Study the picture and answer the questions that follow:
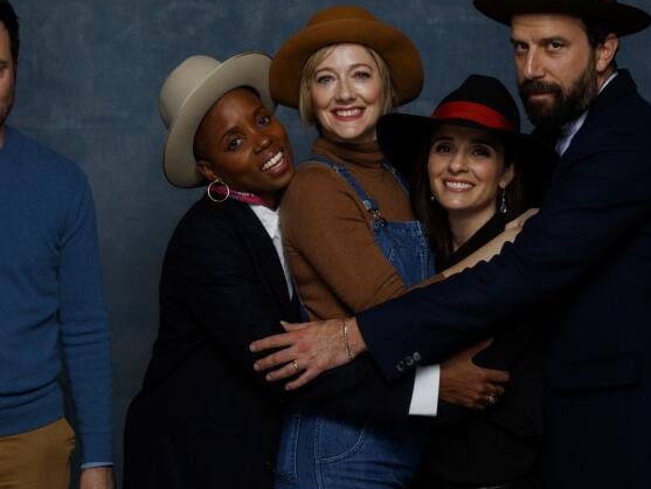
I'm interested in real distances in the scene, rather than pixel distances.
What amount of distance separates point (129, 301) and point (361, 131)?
6.03 ft

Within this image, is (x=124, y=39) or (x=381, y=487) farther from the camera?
(x=124, y=39)

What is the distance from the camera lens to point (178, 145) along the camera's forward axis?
2.90m

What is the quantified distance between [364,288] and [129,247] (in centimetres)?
194

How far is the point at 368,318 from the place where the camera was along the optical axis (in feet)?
8.47

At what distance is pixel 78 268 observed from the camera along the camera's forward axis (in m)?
3.04

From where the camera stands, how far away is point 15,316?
9.44 feet

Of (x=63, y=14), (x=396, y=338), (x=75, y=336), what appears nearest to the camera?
(x=396, y=338)

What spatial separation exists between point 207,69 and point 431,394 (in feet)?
3.26

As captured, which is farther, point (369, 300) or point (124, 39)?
point (124, 39)

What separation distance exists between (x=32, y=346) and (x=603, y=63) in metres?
1.58

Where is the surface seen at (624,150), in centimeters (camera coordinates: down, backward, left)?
(-21, -263, -68)

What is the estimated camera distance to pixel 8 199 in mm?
2913

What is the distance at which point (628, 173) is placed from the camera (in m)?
2.62

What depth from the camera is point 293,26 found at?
4325 millimetres

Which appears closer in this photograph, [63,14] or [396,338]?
[396,338]

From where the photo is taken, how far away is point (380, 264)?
105 inches

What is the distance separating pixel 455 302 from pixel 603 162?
468 mm

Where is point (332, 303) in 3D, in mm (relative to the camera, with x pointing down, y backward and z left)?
(140, -2747, -17)

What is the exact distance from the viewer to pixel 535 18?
9.38 feet

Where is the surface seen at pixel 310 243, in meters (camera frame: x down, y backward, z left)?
(0.00, -2.67, 0.03)

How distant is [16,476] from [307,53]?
4.23 ft

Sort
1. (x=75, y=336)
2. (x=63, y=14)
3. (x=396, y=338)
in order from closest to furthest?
(x=396, y=338) < (x=75, y=336) < (x=63, y=14)
